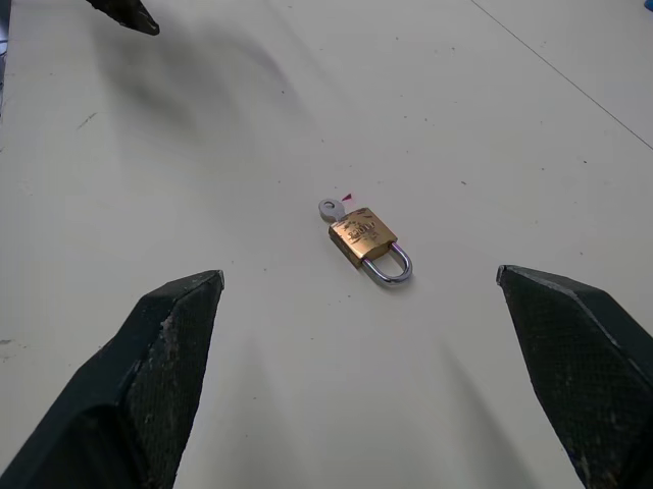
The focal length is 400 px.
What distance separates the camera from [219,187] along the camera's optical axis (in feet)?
0.653

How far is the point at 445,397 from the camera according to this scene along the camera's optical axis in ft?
0.488

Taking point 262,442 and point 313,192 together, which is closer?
point 262,442

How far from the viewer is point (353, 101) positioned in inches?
9.91

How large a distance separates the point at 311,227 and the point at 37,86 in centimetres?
17.9

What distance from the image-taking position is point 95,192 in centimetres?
18.9

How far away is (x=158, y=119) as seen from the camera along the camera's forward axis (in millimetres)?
221

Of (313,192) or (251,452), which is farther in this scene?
(313,192)

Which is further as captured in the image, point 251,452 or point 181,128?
point 181,128

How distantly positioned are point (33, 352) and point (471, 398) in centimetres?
16.2

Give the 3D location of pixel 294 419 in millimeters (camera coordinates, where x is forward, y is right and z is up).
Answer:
(137, -9, -60)

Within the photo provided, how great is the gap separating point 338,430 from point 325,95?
0.195 m

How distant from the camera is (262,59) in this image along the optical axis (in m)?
0.264

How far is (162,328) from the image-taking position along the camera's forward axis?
2.66 inches

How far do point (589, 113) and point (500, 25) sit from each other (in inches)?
4.50

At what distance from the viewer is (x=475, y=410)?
0.480 feet

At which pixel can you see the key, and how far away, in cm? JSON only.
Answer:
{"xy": [331, 209], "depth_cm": 19.7}

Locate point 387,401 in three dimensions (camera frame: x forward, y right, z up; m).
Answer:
(0.147, 0.024, -0.058)
